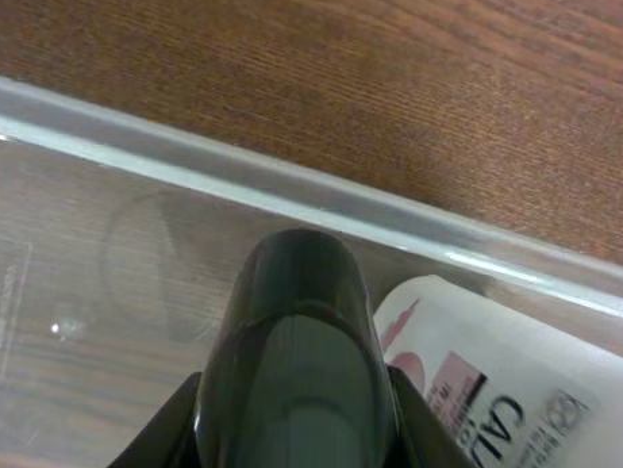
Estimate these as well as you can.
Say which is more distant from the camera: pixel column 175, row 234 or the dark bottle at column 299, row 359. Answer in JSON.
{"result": "pixel column 175, row 234"}
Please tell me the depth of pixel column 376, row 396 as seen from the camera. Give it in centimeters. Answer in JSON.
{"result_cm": 7.1}
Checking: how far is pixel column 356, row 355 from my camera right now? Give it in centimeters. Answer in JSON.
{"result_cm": 7.1}
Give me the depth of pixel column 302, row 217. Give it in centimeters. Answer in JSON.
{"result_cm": 15.5}
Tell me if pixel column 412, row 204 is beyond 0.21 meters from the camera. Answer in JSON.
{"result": false}
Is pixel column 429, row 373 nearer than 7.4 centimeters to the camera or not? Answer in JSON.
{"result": false}
